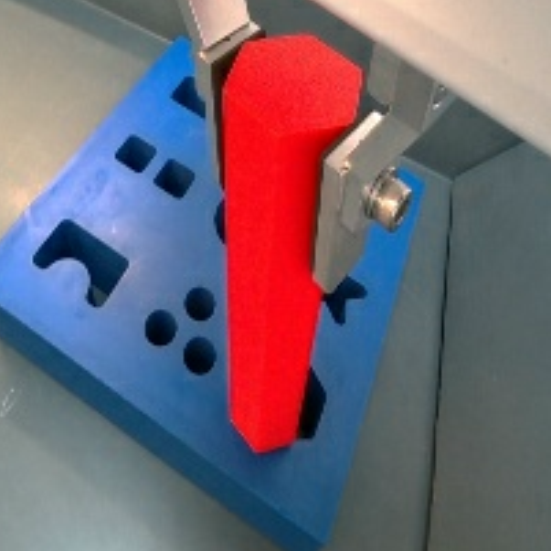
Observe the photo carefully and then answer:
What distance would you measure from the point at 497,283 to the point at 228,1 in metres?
0.28

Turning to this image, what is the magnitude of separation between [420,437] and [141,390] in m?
0.20

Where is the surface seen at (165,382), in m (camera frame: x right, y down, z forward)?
(-0.061, 0.045, 0.234)

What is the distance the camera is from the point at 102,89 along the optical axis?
1.303 ft

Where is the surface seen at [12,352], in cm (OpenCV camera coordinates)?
(-17.4, 3.8, 27.5)

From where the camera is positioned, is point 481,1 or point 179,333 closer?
point 481,1

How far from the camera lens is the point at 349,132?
0.12 meters

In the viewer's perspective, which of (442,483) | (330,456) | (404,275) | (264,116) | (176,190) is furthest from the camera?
(404,275)

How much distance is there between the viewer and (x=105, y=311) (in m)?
0.25

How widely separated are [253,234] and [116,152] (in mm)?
204

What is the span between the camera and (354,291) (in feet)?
0.97

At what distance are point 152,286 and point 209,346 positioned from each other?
0.04 meters

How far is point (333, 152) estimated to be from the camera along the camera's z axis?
113mm

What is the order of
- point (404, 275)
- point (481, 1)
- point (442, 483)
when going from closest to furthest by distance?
point (481, 1) → point (442, 483) → point (404, 275)

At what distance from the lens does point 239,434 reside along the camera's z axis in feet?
0.75

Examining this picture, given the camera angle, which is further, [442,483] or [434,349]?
[434,349]

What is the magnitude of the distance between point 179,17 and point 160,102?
0.14m

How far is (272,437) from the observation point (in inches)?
8.19

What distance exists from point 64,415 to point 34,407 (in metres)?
0.02

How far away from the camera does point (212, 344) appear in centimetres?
25.0

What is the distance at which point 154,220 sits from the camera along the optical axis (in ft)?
0.92

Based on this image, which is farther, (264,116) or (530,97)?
(264,116)

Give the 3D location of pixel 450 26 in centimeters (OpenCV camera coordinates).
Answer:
(2.9, -3.1, 7.1)
